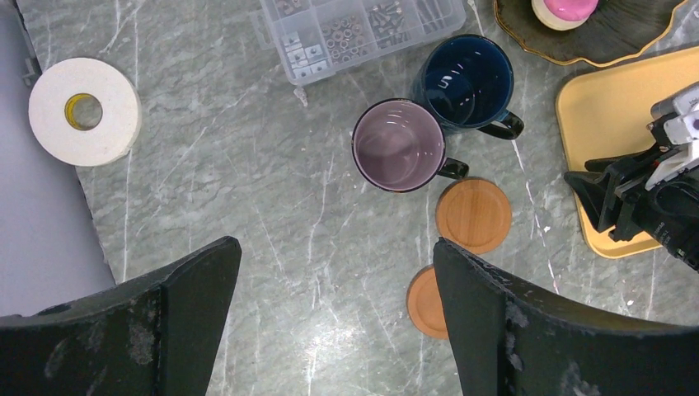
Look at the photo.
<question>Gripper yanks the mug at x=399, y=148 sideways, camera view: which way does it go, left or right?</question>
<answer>Left</answer>
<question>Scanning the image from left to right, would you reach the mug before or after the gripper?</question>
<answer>After</answer>
